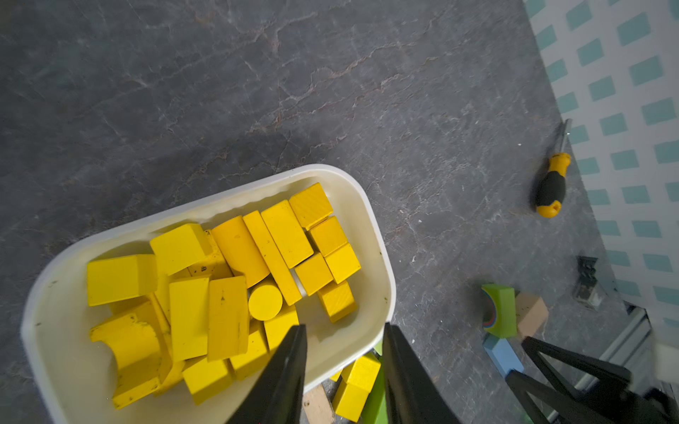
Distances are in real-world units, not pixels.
pixel (358, 406) to pixel (155, 74) dist: 15.0in
pixel (244, 28) range from camera: 10.3in
pixel (333, 317) to pixel (244, 28) straight line: 12.0in
dist pixel (609, 369) to pixel (278, 172): 15.0in
depth reading for pixel (155, 74): 9.1in
pixel (278, 172) observed depth: 10.2in
pixel (574, 147) depth value: 17.8in
